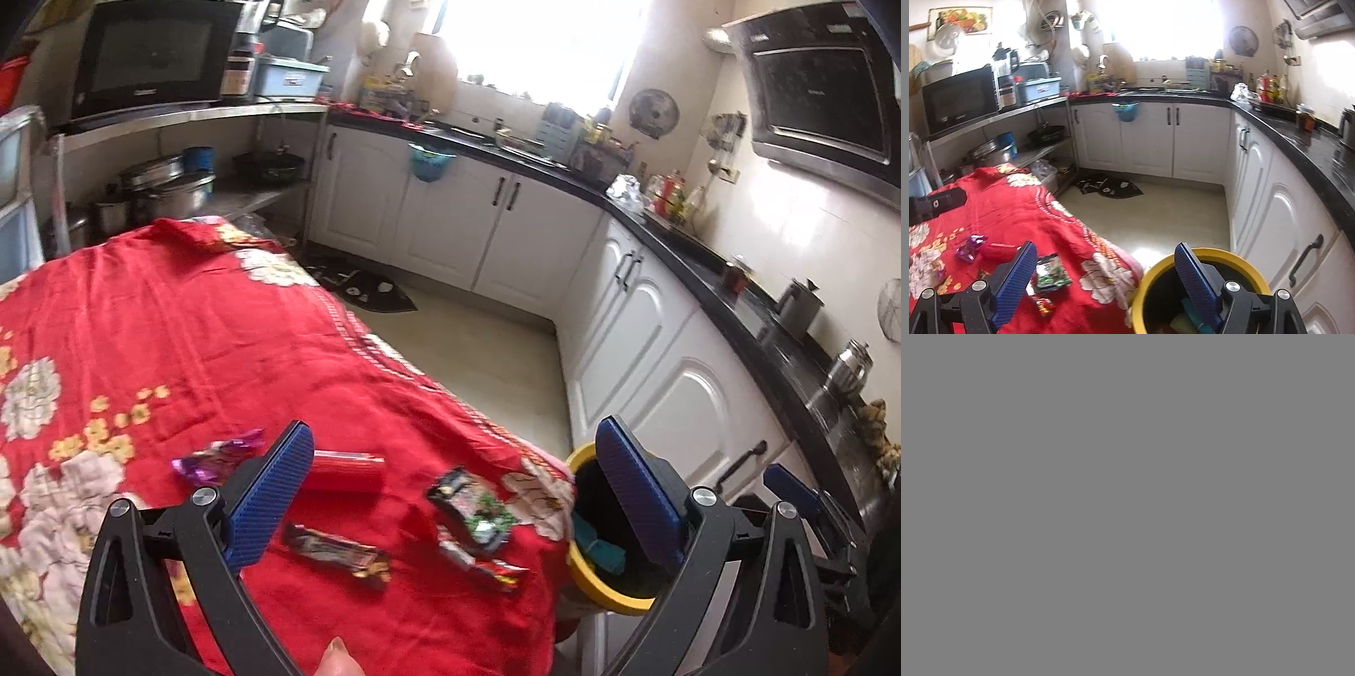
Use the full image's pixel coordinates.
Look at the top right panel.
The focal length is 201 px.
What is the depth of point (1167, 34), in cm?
141.8
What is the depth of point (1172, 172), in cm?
150.8
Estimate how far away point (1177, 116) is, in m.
1.257
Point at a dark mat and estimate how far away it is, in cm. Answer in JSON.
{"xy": [1107, 187], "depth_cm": 165.0}
